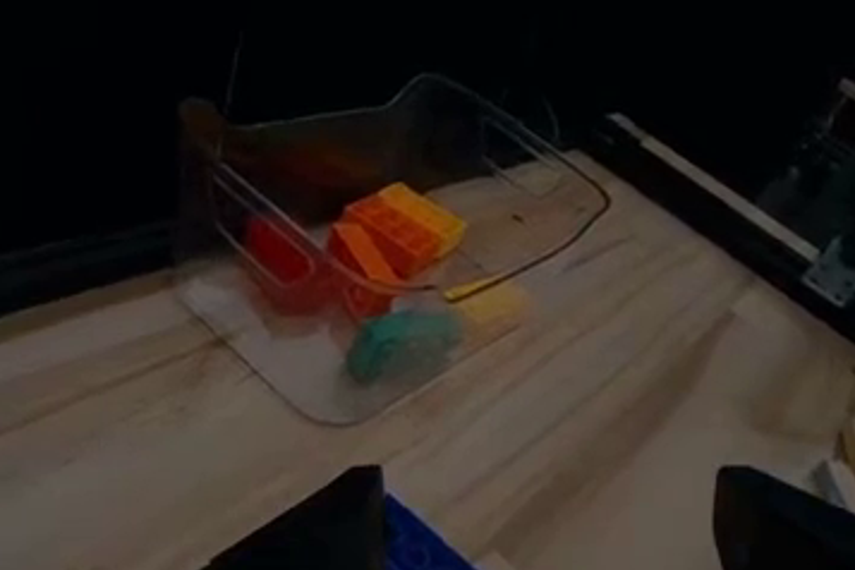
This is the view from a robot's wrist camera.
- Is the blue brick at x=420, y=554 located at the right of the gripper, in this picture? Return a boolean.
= False
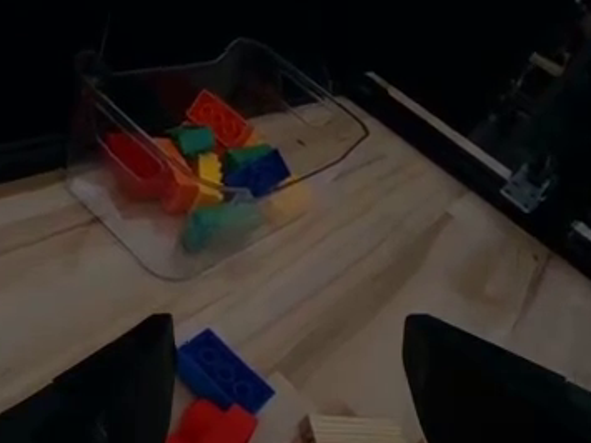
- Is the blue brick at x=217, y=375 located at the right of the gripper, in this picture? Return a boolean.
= False
